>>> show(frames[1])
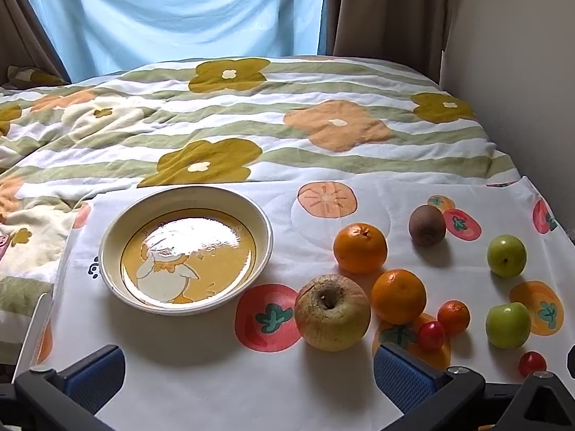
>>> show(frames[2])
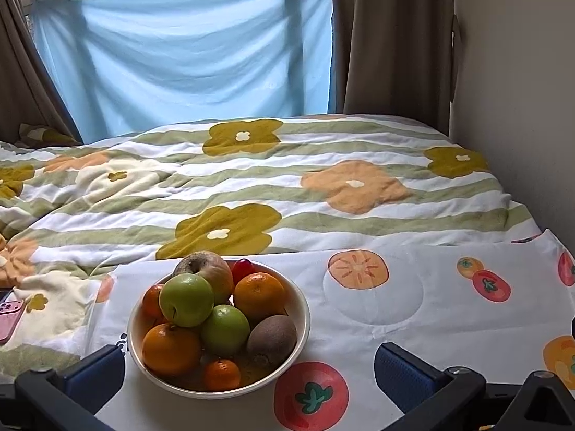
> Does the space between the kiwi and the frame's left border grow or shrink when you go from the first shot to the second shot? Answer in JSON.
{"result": "shrink"}
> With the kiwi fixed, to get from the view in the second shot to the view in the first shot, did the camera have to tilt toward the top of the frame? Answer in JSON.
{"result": "no"}
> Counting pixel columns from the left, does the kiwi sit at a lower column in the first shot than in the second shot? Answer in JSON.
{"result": "no"}
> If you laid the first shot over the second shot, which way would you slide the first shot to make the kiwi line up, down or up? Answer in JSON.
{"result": "down"}
